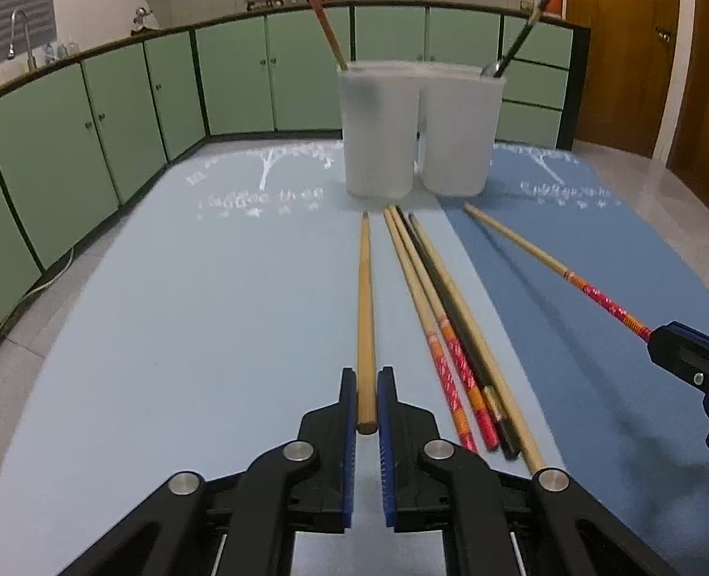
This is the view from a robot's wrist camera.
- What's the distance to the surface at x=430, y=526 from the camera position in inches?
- 2.7 inches
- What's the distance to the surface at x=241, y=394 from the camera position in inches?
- 7.4 inches
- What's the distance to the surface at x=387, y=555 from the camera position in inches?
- 4.9 inches
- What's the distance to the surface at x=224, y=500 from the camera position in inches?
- 2.7 inches
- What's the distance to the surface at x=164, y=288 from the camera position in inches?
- 10.1 inches
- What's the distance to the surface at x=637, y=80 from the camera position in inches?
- 64.9 inches
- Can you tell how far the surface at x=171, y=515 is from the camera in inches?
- 2.2 inches
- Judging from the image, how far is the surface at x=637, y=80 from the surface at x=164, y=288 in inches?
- 111.9 inches
